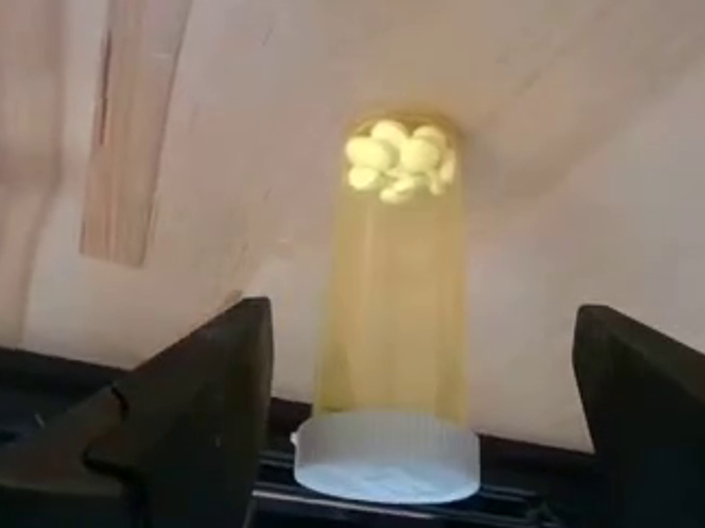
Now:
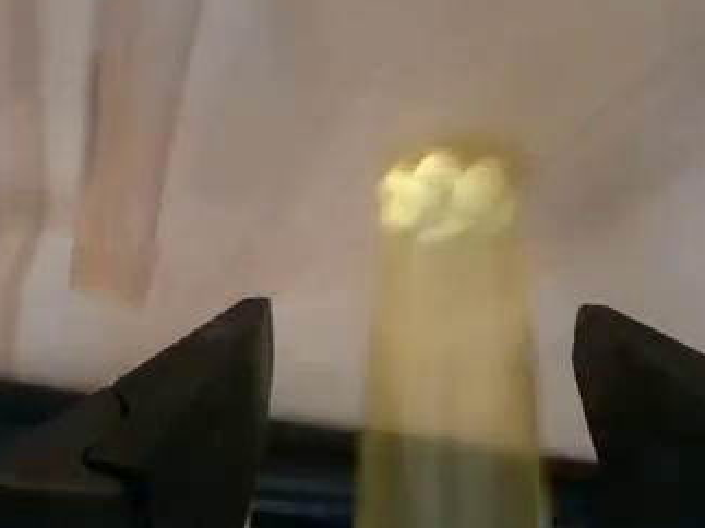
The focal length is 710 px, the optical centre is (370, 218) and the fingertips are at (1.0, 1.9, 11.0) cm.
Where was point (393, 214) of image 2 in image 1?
[351, 182]
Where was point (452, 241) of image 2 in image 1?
[402, 207]
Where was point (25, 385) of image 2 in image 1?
[31, 351]
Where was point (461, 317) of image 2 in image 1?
[408, 284]
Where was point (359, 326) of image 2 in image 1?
[322, 288]
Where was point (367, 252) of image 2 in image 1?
[331, 215]
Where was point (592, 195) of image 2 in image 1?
[520, 164]
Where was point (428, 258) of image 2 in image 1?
[381, 224]
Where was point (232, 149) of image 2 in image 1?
[219, 118]
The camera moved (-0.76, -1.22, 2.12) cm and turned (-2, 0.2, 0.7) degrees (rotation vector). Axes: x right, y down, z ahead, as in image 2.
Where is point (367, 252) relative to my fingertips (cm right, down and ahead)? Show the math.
Match in image 1: (331, 215)
Lens distortion: small
Without the rotation = (331, 215) rotated by (2, -0.2, -0.7) degrees = (328, 191)
Parallax in y = 191 - 252 = -61 px
Pixels from centre = 191 - 218 = -27 px
Depth = (focal length × move down - pixels from centre × move ahead) / parallax = (710 × (-1.22) - (-27) × 2.12) / (-61) = (-866.2 - (-57.24)) / (-61) = -808.96 / (-61) = 13.3 cm
Right of the camera = (x - centre x) × depth / focal length = (367 - 370) × 13.3 / 710 = -0.1 cm
Down from the camera = (y - centre y) × depth / focal length = (252 - 218) × 13.3 / 710 = 0.6 cm
Offset = (right, down, depth) - fingertips = (-0.1, 0.6, 13.3) - (1.0, 1.9, 11.0) = (-1.1, -1.3, 2.3) cm
Would the fingertips close on that exact spot? no
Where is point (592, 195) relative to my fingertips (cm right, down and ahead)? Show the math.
Match in image 1: (520, 164)
Lens distortion: small
Without the rotation = (520, 164) rotated by (2, -0.2, -0.7) degrees = (517, 137)
Parallax in x = 517 - 592 = -75 px
Pixels from centre = 517 - 370 = 147 px
Depth = (focal length × move right - pixels from centre × move ahead) / parallax = (710 × (-0.76) - 147 × 2.12) / (-75) = (-539.6 - 311.64) / (-75) = -851.24 / (-75) = 11.3 cm
Right of the camera = (x - centre x) × depth / focal length = (592 - 370) × 11.3 / 710 = 3.5 cm
Down from the camera = (y - centre y) × depth / focal length = (195 - 218) × 11.3 / 710 = -0.4 cm
Offset = (right, down, depth) - fingertips = (3.5, -0.4, 11.3) - (1.0, 1.9, 11.0) = (2.5, -2.3, 0.3) cm
Would the fingertips close on that exact spot? no
